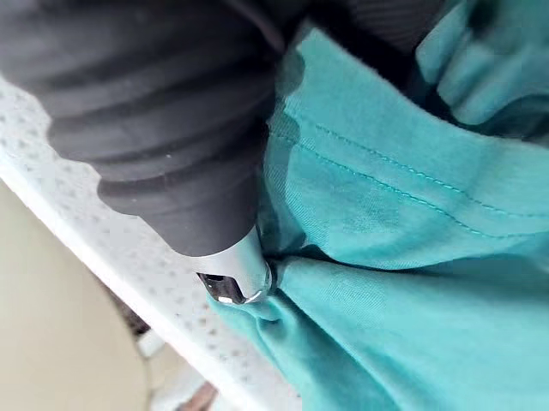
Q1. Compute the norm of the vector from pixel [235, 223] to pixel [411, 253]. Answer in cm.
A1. 5 centimetres.

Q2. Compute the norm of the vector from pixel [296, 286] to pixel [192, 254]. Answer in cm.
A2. 4 centimetres.

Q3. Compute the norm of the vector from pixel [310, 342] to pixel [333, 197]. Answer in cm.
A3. 6 centimetres.

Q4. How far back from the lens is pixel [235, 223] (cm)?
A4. 7 centimetres.

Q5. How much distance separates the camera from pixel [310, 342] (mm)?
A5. 105 millimetres.

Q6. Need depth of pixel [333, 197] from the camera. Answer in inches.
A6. 3 inches.

